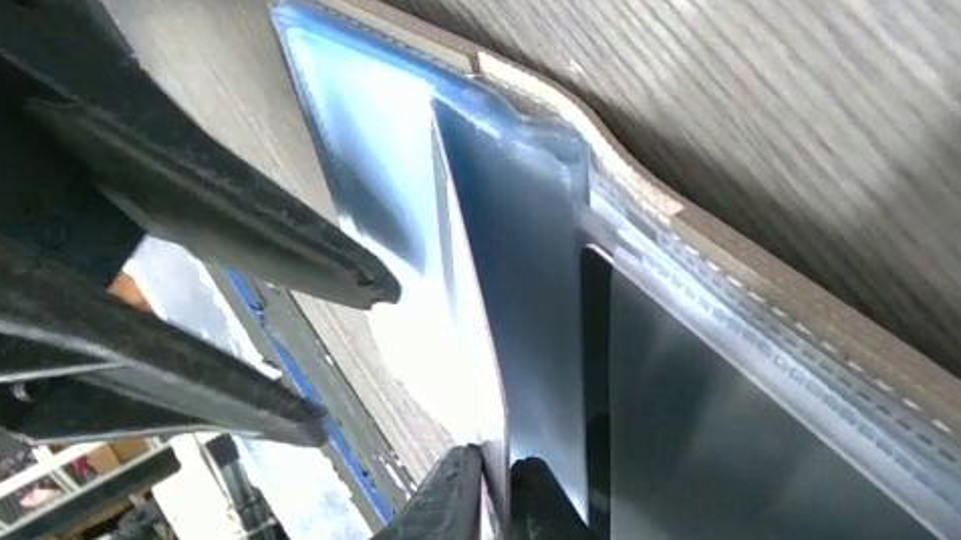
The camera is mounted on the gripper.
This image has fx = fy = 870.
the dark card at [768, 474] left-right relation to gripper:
Right.
